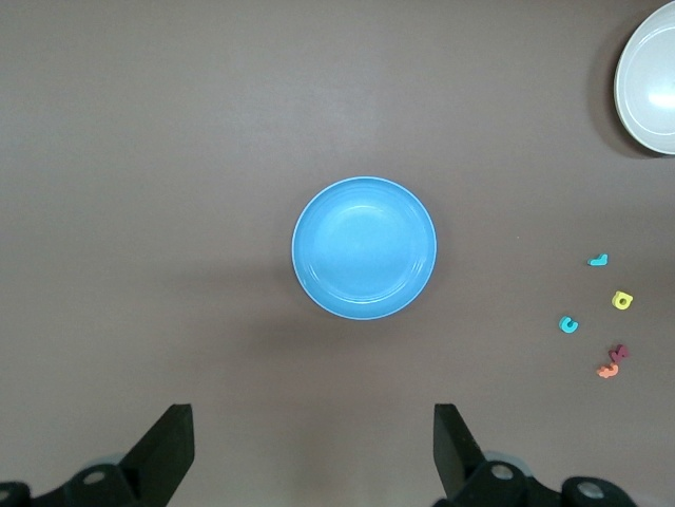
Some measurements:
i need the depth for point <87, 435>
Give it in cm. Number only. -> 60.9
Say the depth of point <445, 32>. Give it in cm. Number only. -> 53.3
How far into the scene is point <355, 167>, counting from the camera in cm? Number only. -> 55.9
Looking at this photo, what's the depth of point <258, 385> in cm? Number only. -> 61.0
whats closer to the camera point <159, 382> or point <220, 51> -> point <220, 51>
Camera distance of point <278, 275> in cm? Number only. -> 58.0
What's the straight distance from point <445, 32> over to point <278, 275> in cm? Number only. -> 39.5
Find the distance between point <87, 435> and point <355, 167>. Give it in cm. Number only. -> 56.3
